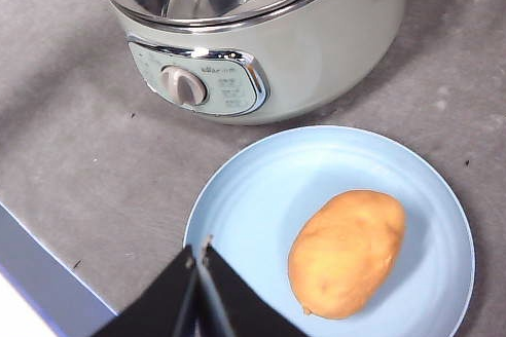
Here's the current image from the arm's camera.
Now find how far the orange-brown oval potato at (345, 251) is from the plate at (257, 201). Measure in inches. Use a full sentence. Going straight from the plate at (257, 201) to the orange-brown oval potato at (345, 251) covers 4.1 inches.
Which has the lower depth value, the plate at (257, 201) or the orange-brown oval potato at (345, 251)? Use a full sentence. When the plate at (257, 201) and the orange-brown oval potato at (345, 251) are compared by distance to the camera, the closer is the orange-brown oval potato.
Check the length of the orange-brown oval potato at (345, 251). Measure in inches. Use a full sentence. Based on the photo, the length of the orange-brown oval potato at (345, 251) is estimated at 3.6 inches.
